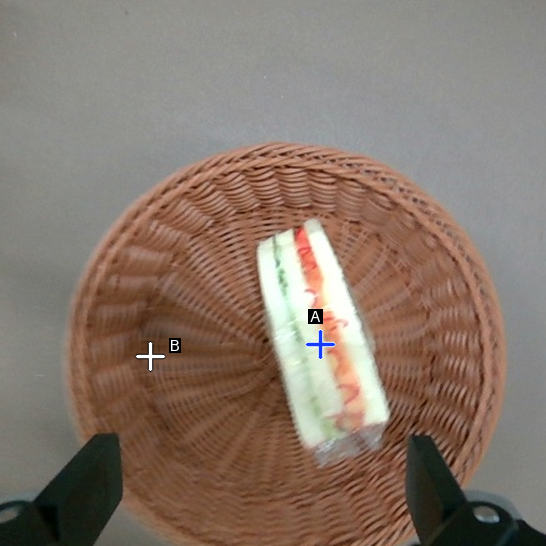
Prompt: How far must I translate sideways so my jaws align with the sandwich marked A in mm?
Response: Around 22 millimetres to the right.

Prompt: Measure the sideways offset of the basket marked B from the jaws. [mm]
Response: Should be 101 millimetres to the left.

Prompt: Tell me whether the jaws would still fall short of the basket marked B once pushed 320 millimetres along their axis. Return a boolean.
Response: false

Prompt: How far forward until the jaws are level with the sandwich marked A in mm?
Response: About 109 millimetres, forward only.

